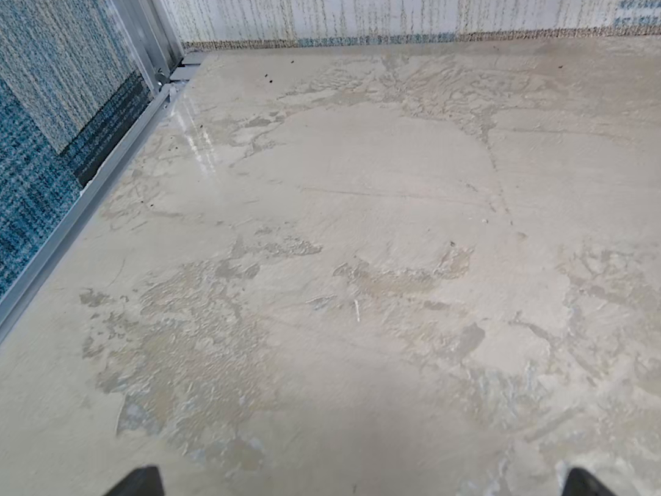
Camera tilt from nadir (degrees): 42
